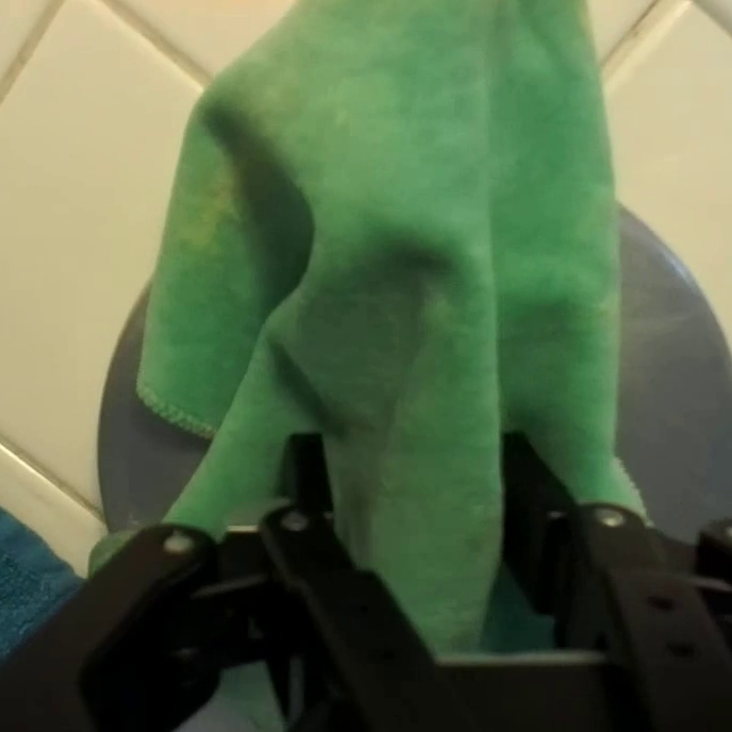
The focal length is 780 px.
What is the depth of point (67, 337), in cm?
21.2
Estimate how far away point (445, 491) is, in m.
0.141
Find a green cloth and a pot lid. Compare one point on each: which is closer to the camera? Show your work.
Green cloth: at (393, 214), depth ~ 13.6 cm
Pot lid: at (680, 384), depth ~ 19.1 cm
Compare the depths: 13.6 < 19.1
Closer: green cloth
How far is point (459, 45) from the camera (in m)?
0.140
